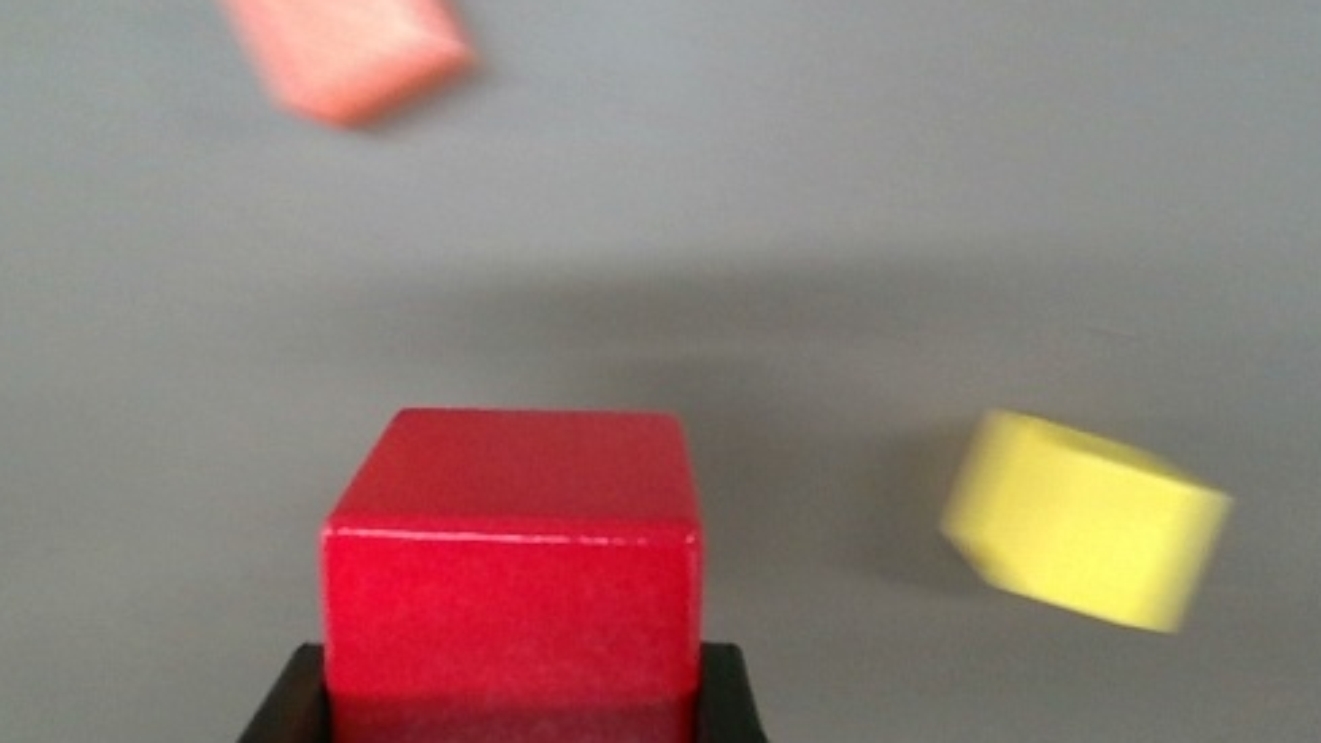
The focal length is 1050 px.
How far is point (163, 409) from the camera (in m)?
0.374
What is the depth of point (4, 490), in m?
0.379
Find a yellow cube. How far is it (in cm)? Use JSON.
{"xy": [1068, 520], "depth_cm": 33.2}
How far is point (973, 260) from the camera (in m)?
0.364
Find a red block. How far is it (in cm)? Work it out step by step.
Location: (509, 555)
Endpoints: (328, 630), (698, 630)
Size in the image = 698 − 328 = 370 px
Actual size ≈ 4.9 cm
Distance from the camera = focal length × actual size ÷ size in the image = 1050 × 4.9 ÷ 370 = 13.9 cm
